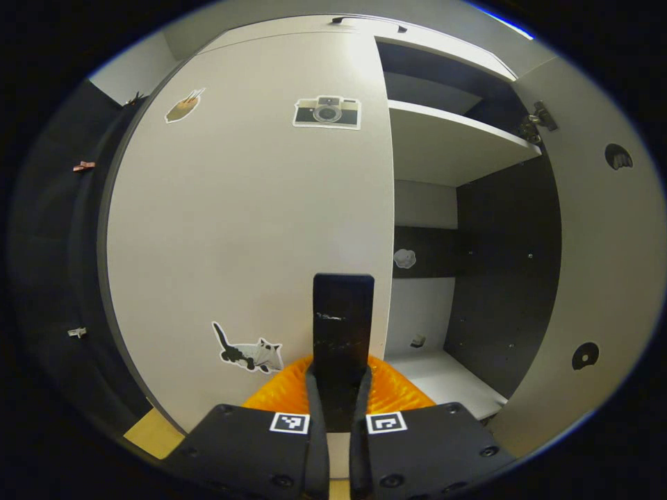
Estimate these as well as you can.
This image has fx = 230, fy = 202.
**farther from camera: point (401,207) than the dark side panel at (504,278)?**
yes

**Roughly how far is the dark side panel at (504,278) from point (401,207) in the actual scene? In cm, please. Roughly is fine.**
They're about 25cm apart.

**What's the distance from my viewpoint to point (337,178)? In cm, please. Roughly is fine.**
Roughly 14cm.

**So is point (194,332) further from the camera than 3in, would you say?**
yes

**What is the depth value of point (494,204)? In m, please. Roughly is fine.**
Around 0.30m.

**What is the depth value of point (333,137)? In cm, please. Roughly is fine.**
Depth: 14cm.

